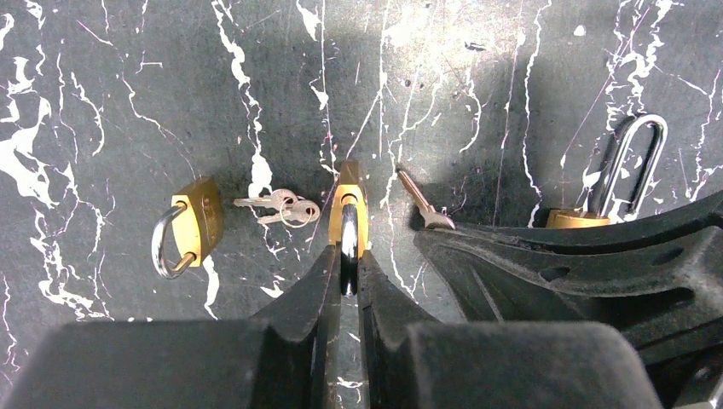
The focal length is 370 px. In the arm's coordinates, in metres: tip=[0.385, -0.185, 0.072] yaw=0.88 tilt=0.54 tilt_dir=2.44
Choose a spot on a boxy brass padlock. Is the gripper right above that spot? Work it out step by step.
Boxy brass padlock: pixel (349, 200)
Spot straight below the gripper: (350, 208)
Gap right in the picture ≈ 0.000 m
Gap up in the picture ≈ 0.018 m
Picture right, in the arm's axes = (cos(yaw), sin(yaw)) = (cos(0.88), sin(0.88)) = (0.637, 0.771)
Picture up, in the arm's axes = (-sin(yaw), cos(yaw)) = (-0.771, 0.637)
Move = gap right × picture right + gap up × picture up = 0.000 × (0.637, 0.771) + 0.018 × (-0.771, 0.637) = (-0.014, 0.011) m
Target = tip + move = (0.385, -0.185) + (-0.014, 0.011) = (0.371, -0.174) m
Distance to move = √((-0.014)² + 0.011²) = 0.018 m
Lined up (within 0.02 m)? 0.018 < 0.02, so yes
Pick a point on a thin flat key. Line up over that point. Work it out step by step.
Thin flat key: pixel (420, 197)
Spot straight below the gripper: (350, 208)
Gap right in the picture ≈ 0.036 m
Gap up in the picture ≈ 0.008 m
Picture right, in the arm's axes = (cos(yaw), sin(yaw)) = (cos(0.88), sin(0.88)) = (0.637, 0.771)
Picture up, in the arm's axes = (-sin(yaw), cos(yaw)) = (-0.771, 0.637)
Move = gap right × picture right + gap up × picture up = 0.036 × (0.637, 0.771) + 0.008 × (-0.771, 0.637) = (0.017, 0.033) m
Target = tip + move = (0.385, -0.185) + (0.017, 0.033) = (0.402, -0.152) m
Distance to move = √(0.017² + 0.033²) = 0.037 m
Lined up already (within 0.02 m)? 0.037 ≥ 0.02, so no
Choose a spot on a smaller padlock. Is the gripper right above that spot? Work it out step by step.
Smaller padlock: pixel (193, 229)
Spot straight below the gripper: (350, 208)
Gap right in the picture ≈ -0.072 m
Gap up in the picture ≈ 0.000 m
Picture right, in the arm's axes = (cos(yaw), sin(yaw)) = (cos(0.88), sin(0.88)) = (0.637, 0.771)
Picture up, in the arm's axes = (-sin(yaw), cos(yaw)) = (-0.771, 0.637)
Move = gap right × picture right + gap up × picture up = -0.072 × (0.637, 0.771) + 0.000 × (-0.771, 0.637) = (-0.046, -0.056) m
Target = tip + move = (0.385, -0.185) + (-0.046, -0.056) = (0.339, -0.241) m
Distance to move = √((-0.046)² + (-0.056)²) = 0.072 m
Lined up (within 0.02 m)? 0.072 ≥ 0.02, so no
